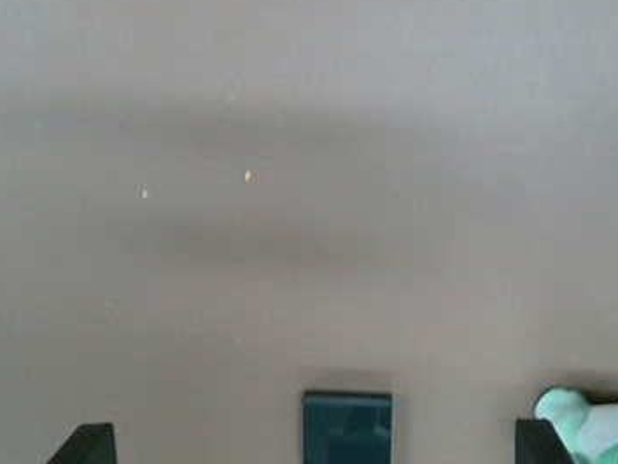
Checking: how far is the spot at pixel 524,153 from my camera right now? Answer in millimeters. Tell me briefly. It's roughly 493 mm from the lens.
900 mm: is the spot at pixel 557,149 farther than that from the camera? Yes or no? No.
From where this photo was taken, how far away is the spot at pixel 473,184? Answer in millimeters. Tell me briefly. Somewhere near 503 mm.
